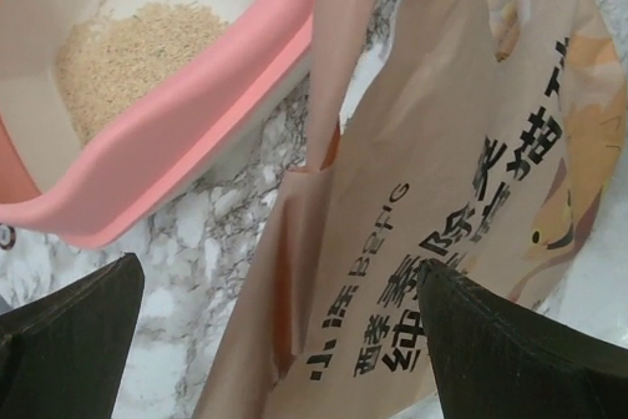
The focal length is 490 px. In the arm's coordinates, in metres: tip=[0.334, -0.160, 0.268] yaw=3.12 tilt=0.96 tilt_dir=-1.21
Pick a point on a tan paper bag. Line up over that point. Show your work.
Tan paper bag: pixel (474, 157)
Where the gripper would land: (445, 230)
Offset right in the picture ≈ 0.051 m
Offset up in the picture ≈ 0.036 m
Picture right, in the arm's axes = (cos(yaw), sin(yaw)) = (cos(3.12), sin(3.12)) = (-1.000, 0.022)
Picture up, in the arm's axes = (-sin(yaw), cos(yaw)) = (-0.022, -1.000)
Move = offset right · picture right + offset up · picture up = 0.051 · (-1.000, 0.022) + 0.036 · (-0.022, -1.000) = (-0.052, -0.035) m
Target = tip + move = (0.334, -0.160) + (-0.052, -0.035) = (0.282, -0.195) m
Distance to move = √((-0.052)² + (-0.035)²) = 0.063 m
Lined up to begin with (within 0.02 m)? 0.063 ≥ 0.02, so no
